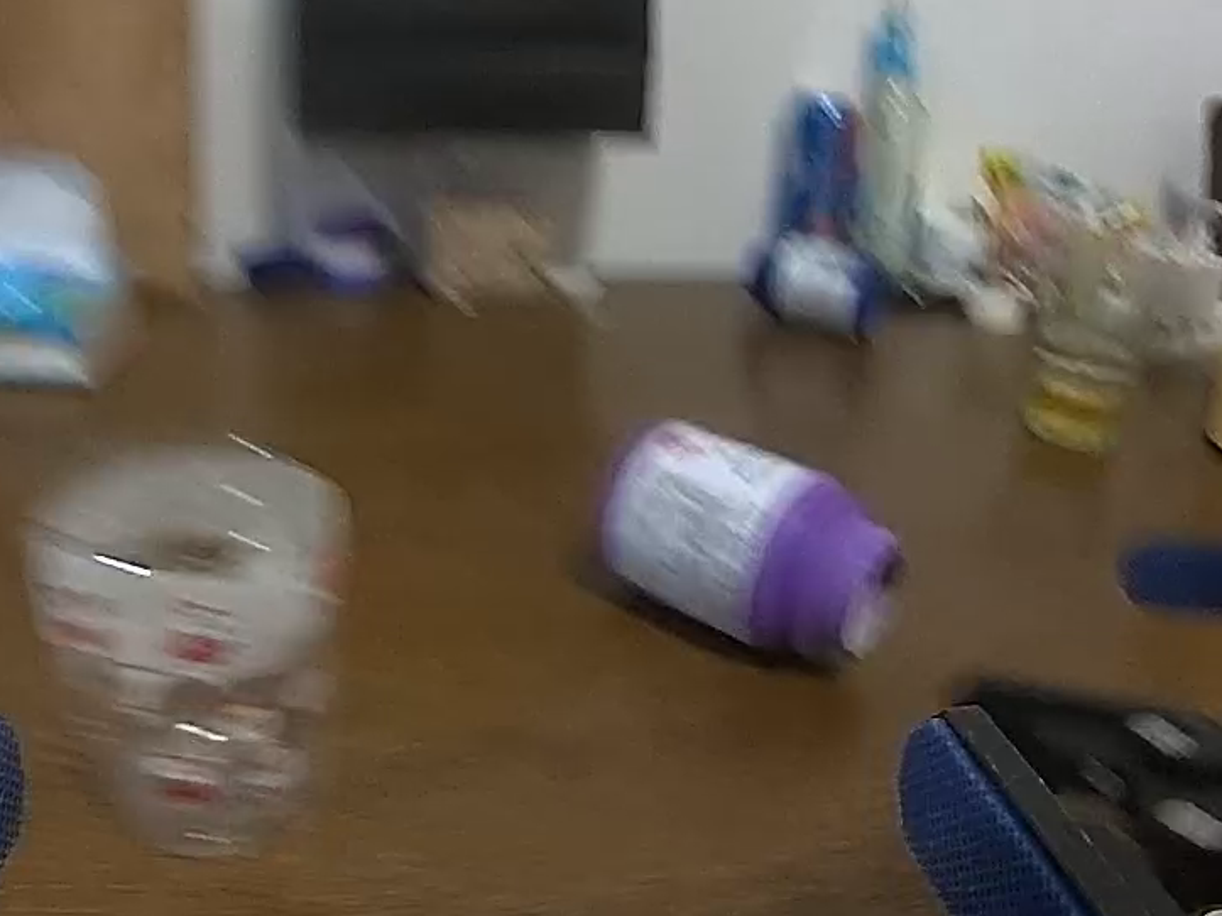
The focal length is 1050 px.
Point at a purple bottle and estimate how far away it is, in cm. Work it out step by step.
Location: (732, 534)
Endpoints: (716, 630), (785, 459)
Size in pixels = sqrt((785 - 716)^2 + (630 - 459)^2) = 184 px
Real size ≈ 6.1 cm
Distance from the camera = focal length * real size / size in pixels = 1050 * 6.1 / 184 = 34.8 cm
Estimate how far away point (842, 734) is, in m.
0.30
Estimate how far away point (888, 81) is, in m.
0.84
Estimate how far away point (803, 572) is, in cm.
31.3
